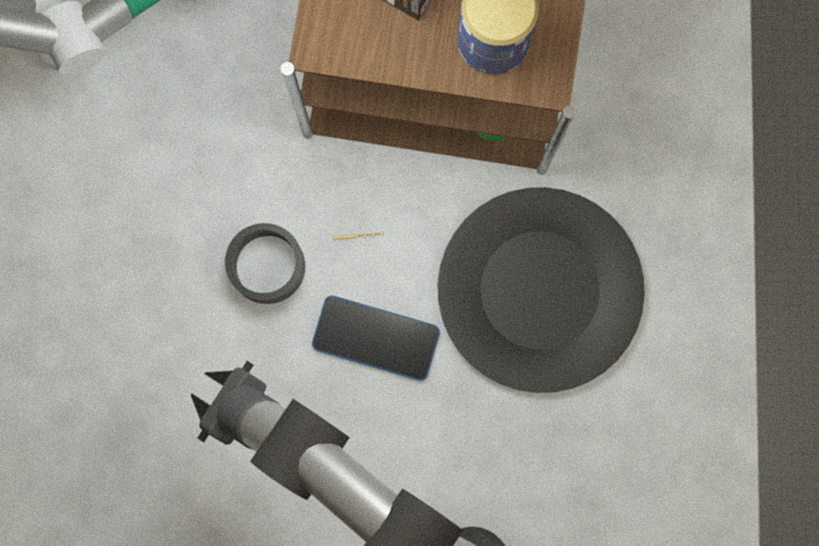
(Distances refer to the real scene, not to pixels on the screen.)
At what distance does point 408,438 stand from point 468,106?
1.340 feet

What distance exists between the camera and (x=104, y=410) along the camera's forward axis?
5.373ft

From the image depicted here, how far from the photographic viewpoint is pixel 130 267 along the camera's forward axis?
166.1cm

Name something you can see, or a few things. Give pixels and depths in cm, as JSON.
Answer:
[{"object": "plate", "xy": [541, 290], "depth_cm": 165.3}, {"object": "can", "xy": [496, 33], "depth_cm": 128.5}]

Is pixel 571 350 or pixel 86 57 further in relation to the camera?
pixel 571 350

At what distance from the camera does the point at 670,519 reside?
1.621m

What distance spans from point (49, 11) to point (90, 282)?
13.63 inches

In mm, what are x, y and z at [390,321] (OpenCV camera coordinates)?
(-23, 59, 1644)

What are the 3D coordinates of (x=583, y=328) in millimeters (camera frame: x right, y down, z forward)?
(212, 68, 1647)

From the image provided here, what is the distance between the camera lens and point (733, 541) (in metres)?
1.618

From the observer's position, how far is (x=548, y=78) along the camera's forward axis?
4.569 feet

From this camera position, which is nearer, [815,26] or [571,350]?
[571,350]

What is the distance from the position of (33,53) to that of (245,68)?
0.875ft

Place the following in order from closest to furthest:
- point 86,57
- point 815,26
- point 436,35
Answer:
point 436,35 → point 86,57 → point 815,26

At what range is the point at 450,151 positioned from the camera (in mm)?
1674

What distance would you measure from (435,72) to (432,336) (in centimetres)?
37.7

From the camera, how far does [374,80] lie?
1.392 metres

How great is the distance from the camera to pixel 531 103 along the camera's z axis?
1.389 metres
